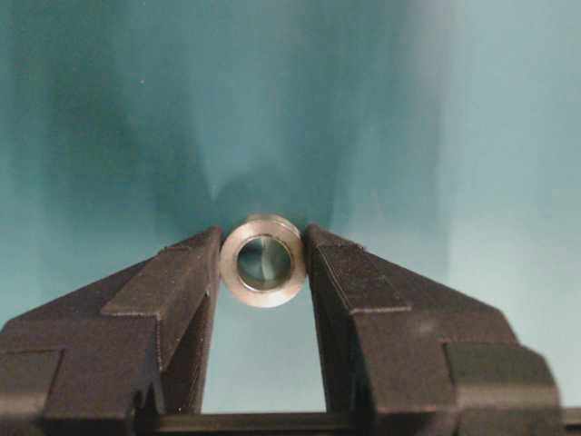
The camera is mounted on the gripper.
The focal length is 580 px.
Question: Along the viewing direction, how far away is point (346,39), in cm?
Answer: Approximately 15.8 centimeters

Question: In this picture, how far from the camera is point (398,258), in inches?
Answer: Approximately 6.7 inches

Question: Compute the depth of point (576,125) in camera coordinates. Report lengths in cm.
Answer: Approximately 16.5 centimeters

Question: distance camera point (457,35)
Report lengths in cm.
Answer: Approximately 15.9 centimeters

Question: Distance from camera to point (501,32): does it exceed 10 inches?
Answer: No

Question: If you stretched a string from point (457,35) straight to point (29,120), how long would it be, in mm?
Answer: Approximately 120 millimeters

